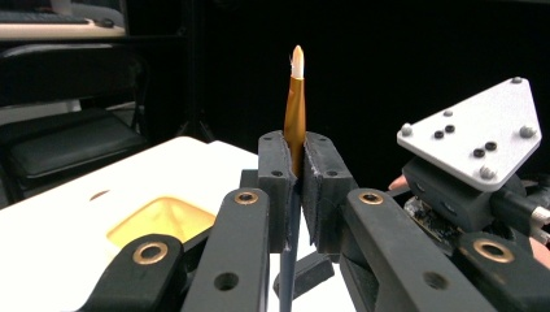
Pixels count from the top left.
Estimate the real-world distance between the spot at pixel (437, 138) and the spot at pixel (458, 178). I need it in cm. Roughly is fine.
2
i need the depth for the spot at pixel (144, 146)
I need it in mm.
1058
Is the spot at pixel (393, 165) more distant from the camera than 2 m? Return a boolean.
false
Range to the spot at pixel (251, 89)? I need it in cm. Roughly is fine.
131
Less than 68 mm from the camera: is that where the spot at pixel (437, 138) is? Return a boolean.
false
